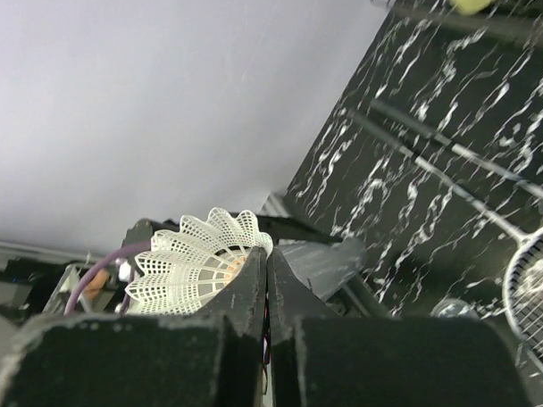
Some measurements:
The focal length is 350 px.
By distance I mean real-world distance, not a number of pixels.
1. The spot at (206, 82) to the spot at (301, 229), how far?
483 millimeters.
2. Check whether the spot at (357, 278) lies at a greater depth than the spot at (521, 55). Answer yes or no.
Yes.
3. Please determine how far apart the spot at (521, 55) and the spot at (357, 278) are.
422 millimeters.
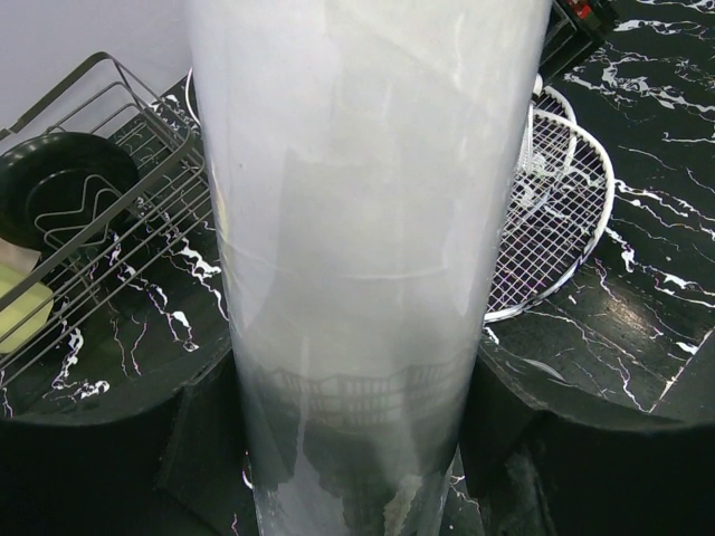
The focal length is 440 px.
4. The spot at (17, 118) to the spot at (676, 317), how far?
736 millimeters.
5. Check whether the spot at (676, 317) lies at a greater depth than the spot at (206, 325). Answer yes or no.
No.
6. Please determine how far apart the spot at (506, 312) and the spot at (206, 325) are.
286 millimeters.
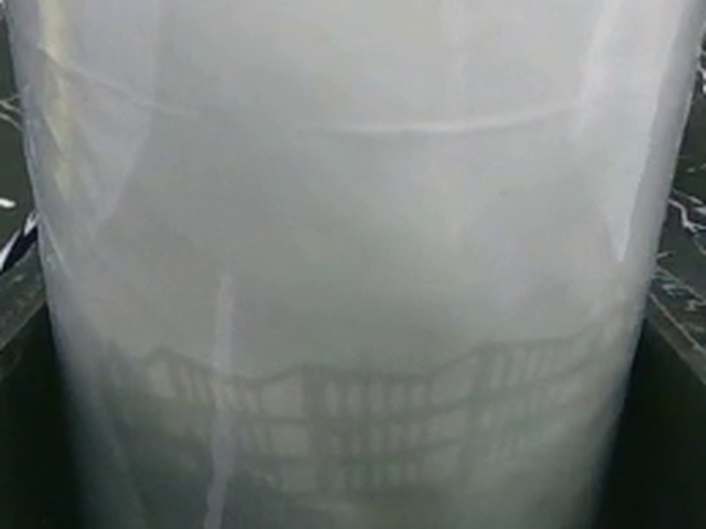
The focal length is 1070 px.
7. The spot at (85, 252) to the spot at (312, 257), how far?
22 millimeters.
8. Check whether the spot at (661, 410) lies at a greater depth than the spot at (333, 34). Answer yes or no.
Yes.
9. Please determine how far apart the spot at (268, 72) and the spot at (661, 410) are.
61 millimeters.
